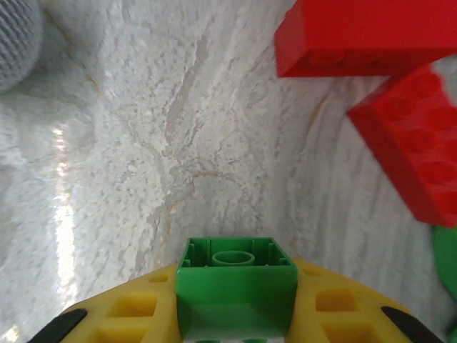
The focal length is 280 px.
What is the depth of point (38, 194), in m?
0.106
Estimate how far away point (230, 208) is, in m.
0.119
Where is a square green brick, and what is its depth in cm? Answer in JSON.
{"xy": [237, 282], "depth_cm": 7.0}
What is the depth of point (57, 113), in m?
0.107
